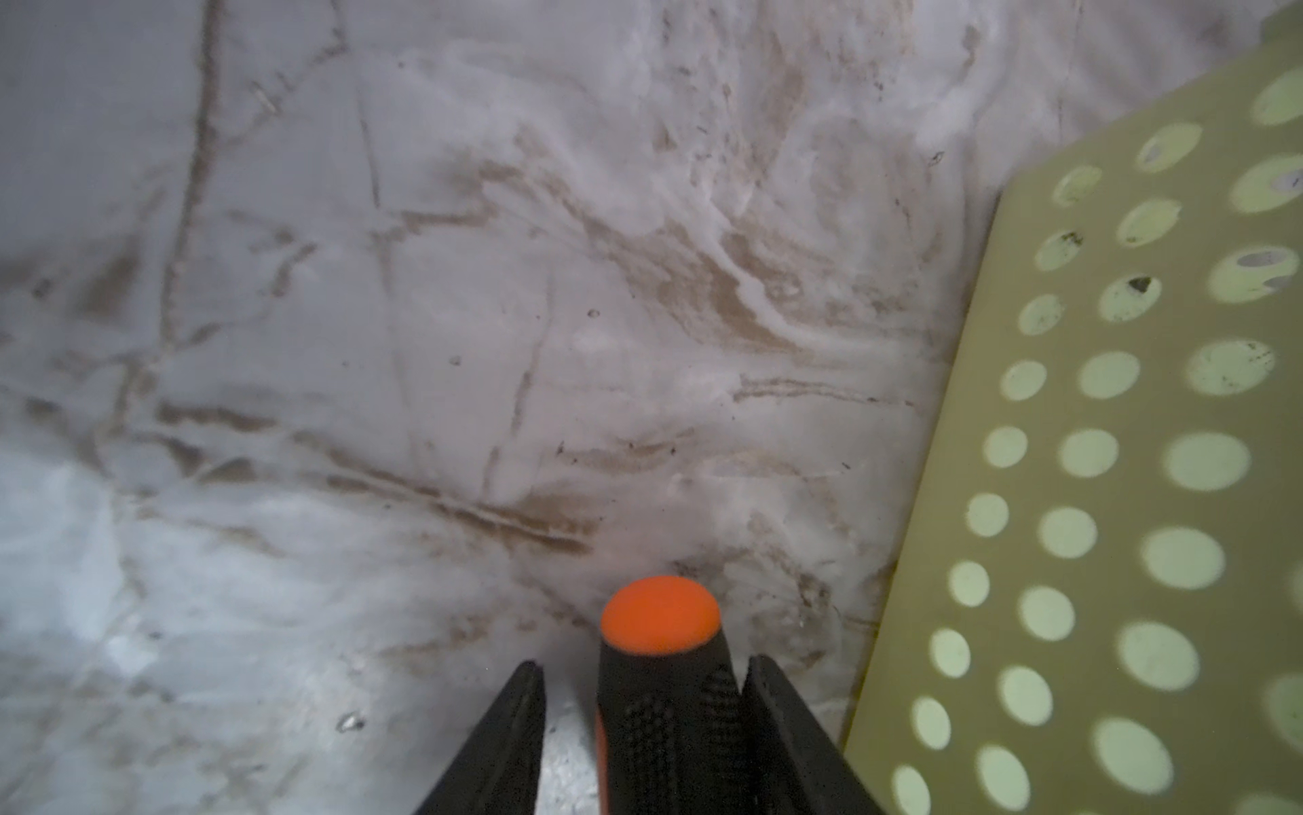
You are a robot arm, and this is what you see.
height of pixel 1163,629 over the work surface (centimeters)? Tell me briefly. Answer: It's 5.5 centimetres up.
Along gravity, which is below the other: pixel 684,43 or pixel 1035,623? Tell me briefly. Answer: It's pixel 684,43.
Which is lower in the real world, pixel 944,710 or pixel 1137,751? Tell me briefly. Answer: It's pixel 944,710.
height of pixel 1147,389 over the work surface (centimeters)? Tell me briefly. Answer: Its height is 4.6 centimetres.
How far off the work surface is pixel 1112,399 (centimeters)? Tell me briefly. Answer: Its height is 4.1 centimetres.
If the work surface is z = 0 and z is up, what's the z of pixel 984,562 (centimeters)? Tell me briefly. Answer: It's 2.6 centimetres up.
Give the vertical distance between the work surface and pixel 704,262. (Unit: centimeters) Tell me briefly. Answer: It's 0.0 centimetres up.
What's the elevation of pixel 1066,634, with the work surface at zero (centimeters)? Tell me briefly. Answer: It's 4.3 centimetres up.
